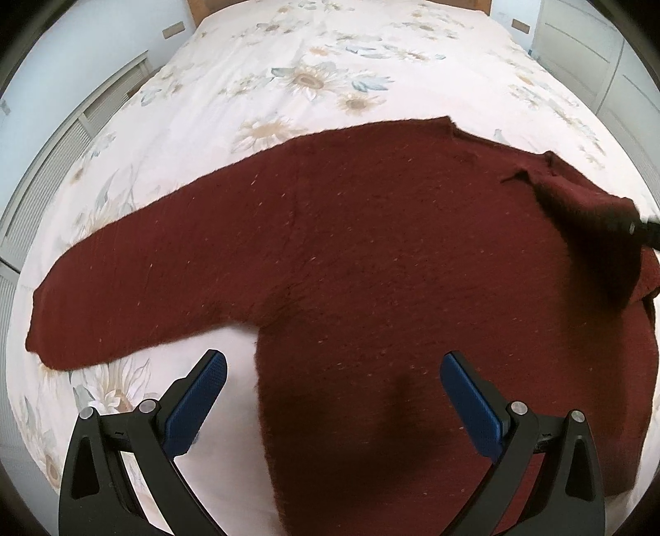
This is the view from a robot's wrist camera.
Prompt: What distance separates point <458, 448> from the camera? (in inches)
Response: 4.5 inches

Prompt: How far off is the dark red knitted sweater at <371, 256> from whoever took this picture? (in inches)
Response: 6.5 inches

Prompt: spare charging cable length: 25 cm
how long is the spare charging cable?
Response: 25 cm

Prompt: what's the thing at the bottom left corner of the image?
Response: It's a black gripper finger with a blue pad.

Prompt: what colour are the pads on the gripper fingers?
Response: The pads are dark blue.

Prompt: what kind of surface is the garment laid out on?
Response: a bed with a floral sheet

